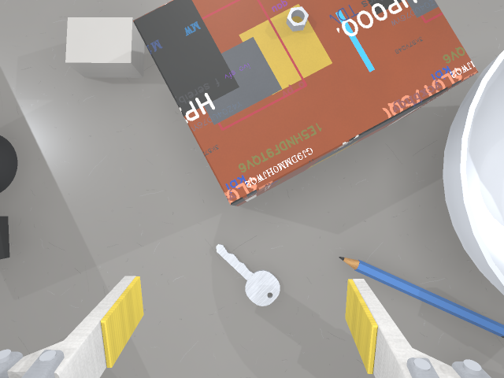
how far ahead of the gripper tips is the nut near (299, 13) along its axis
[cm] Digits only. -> 4
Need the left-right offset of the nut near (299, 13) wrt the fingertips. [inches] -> 1 to the right
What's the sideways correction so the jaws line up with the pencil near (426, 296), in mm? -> 126 to the right
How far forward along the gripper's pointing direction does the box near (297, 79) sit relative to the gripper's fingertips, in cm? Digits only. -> 3
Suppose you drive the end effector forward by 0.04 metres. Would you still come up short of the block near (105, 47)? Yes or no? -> Yes.
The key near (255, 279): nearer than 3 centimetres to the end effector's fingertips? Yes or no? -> No.
